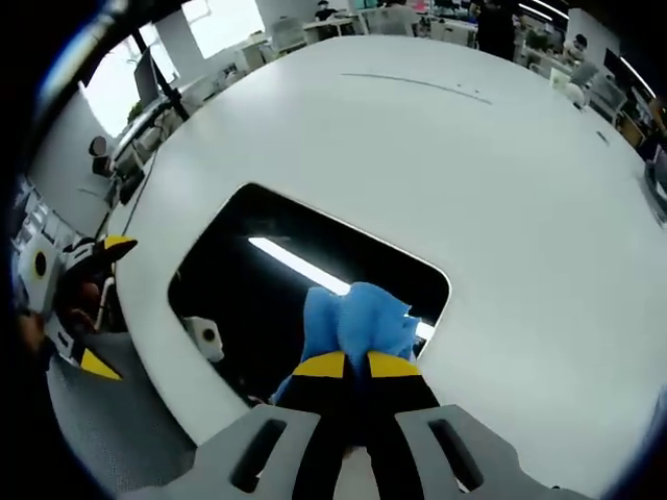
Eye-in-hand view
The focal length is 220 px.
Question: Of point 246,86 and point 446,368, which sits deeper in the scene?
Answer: point 246,86

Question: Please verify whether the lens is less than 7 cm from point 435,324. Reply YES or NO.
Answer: NO.

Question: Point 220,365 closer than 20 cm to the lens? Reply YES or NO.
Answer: YES.

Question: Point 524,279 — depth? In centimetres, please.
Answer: 13.1

